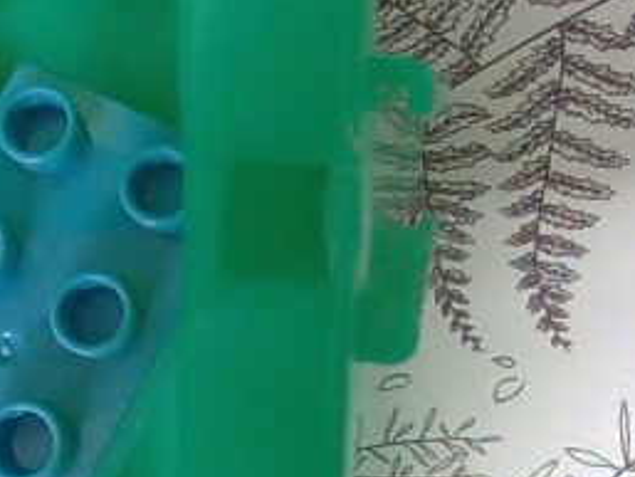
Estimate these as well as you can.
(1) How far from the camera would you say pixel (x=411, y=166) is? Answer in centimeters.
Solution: Somewhere near 14.1 cm.
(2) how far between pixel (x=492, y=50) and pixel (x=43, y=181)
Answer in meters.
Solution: Close to 0.065 m.
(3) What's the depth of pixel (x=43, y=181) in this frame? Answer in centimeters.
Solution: It's about 11.3 cm away.
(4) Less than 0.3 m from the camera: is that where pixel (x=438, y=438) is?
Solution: Yes.
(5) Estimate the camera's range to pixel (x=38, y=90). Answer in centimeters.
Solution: Approximately 11.2 cm.
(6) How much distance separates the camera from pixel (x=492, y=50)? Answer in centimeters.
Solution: Depth: 13.9 cm.
